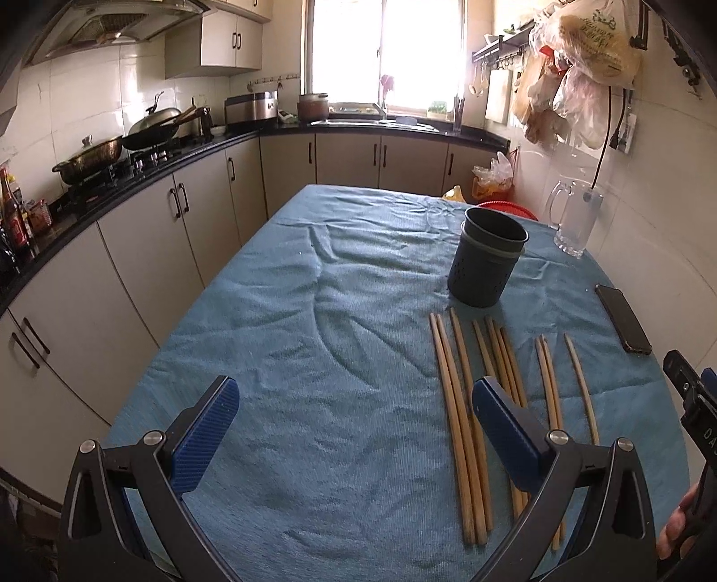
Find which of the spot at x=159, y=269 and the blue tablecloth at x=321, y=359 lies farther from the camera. spot at x=159, y=269
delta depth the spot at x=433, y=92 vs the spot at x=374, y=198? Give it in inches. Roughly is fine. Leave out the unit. 38
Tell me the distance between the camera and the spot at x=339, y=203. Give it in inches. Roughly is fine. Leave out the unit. 21
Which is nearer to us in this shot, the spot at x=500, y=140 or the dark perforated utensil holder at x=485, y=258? dark perforated utensil holder at x=485, y=258
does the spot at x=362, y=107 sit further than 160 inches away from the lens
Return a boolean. False
